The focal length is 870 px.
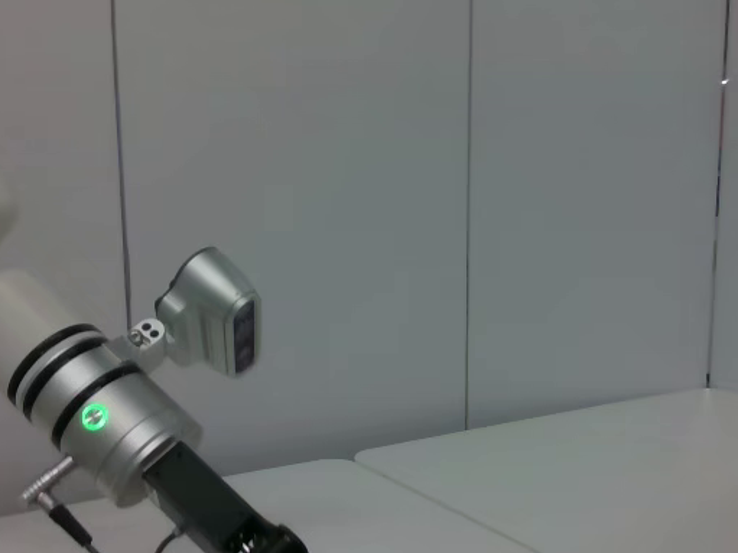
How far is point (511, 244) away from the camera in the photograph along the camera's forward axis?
3.365 feet

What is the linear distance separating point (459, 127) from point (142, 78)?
0.343 metres

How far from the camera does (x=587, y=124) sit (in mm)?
1046

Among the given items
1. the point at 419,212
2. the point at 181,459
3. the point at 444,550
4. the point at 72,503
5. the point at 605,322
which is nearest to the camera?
the point at 181,459

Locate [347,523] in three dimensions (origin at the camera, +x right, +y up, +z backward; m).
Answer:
(-0.018, -0.207, -0.729)

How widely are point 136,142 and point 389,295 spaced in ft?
1.014

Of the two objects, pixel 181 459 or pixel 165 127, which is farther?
pixel 165 127

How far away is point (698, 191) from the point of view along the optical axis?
3.752ft

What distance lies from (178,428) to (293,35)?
1.674 ft

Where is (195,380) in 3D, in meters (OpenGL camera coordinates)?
(-0.171, -0.103, -0.871)

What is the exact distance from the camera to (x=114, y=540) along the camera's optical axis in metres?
0.702

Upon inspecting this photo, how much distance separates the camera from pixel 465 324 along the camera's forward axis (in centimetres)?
101.2

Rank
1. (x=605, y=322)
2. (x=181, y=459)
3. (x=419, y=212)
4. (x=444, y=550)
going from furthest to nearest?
(x=605, y=322)
(x=419, y=212)
(x=444, y=550)
(x=181, y=459)

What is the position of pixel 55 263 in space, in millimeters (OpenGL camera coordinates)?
(-279, 11, -800)

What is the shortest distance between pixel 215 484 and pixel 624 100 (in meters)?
0.797

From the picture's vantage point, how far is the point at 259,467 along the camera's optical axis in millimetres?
912

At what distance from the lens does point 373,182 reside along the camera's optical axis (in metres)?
0.930

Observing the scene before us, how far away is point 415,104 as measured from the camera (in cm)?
93.9

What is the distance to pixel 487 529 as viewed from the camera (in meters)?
0.714

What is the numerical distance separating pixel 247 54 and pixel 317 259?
8.38 inches

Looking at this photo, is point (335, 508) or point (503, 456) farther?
point (503, 456)

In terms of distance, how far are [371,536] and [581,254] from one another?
20.27 inches

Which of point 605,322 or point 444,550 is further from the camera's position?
point 605,322
